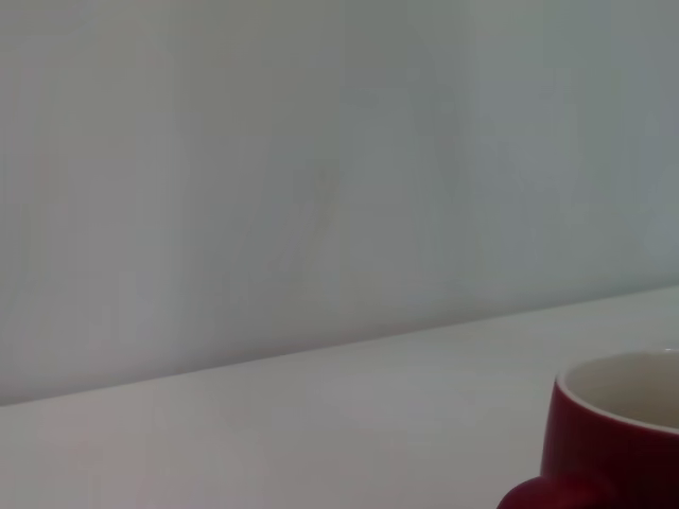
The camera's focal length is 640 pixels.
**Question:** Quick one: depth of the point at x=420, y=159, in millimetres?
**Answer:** The point at x=420, y=159 lies at roughly 609 mm from the camera.

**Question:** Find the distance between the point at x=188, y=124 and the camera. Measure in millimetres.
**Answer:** From the viewpoint of this photo, the point at x=188, y=124 is 518 mm away.

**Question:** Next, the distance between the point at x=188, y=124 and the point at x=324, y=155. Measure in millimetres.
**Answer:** The estimated distance from the point at x=324, y=155 to the point at x=188, y=124 is 120 mm.

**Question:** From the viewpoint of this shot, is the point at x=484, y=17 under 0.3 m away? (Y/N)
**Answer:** N

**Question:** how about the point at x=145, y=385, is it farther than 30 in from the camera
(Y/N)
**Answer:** N

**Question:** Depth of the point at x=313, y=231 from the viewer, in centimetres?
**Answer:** The distance between the lens and the point at x=313, y=231 is 58 cm.

